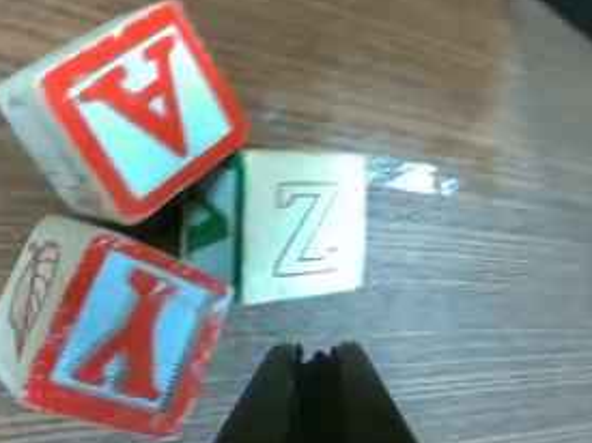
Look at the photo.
> What's the cube at (121, 112)'s width? Give it in millimetres. Roughly is fine. Number only.
40
